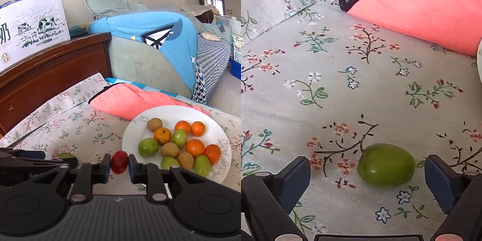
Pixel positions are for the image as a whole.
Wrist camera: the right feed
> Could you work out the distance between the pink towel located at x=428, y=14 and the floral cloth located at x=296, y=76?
15.0 centimeters
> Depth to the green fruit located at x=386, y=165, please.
16.0 centimeters
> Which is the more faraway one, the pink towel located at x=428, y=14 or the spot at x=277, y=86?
the pink towel located at x=428, y=14
